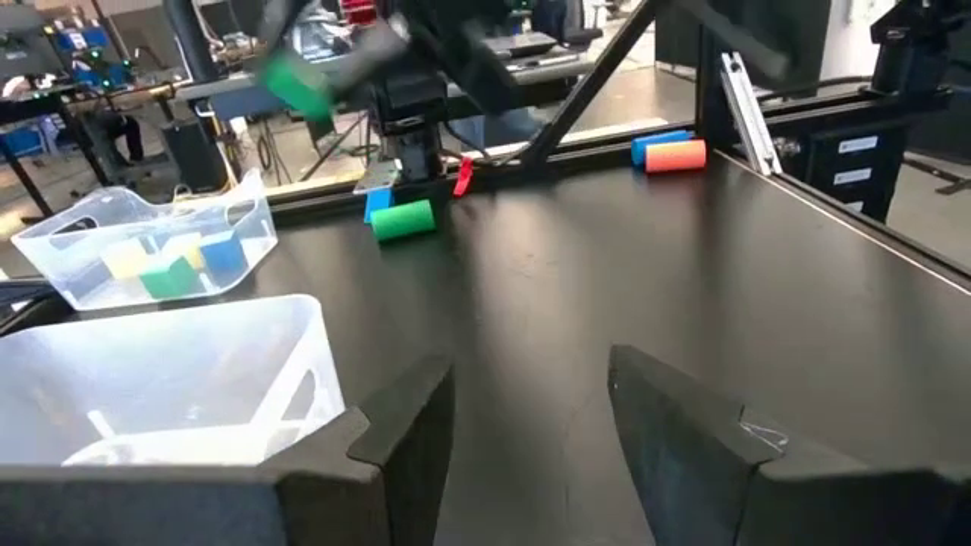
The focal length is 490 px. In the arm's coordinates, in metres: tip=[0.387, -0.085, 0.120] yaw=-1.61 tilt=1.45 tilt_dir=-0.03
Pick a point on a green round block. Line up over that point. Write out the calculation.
Green round block: pixel (402, 220)
Spot straight below the gripper: below the picture
Gap right in the picture ≈ -0.110 m
Gap up in the picture ≈ 0.368 m
Picture right, in the arm's axes = (cos(yaw), sin(yaw)) = (cos(-1.61), sin(-1.61)) = (-0.039, -0.999)
Picture up, in the arm's axes = (-sin(yaw), cos(yaw)) = (0.999, -0.039)
Move = gap right × picture right + gap up × picture up = -0.110 × (-0.039, -0.999) + 0.368 × (0.999, -0.039) = (0.372, 0.096) m
Target = tip + move = (0.387, -0.085) + (0.372, 0.096) = (0.759, 0.011) m
Distance to move = √(0.372² + 0.096²) = 0.384 m
Lined up already (within 0.02 m)? 0.384 ≥ 0.02, so no
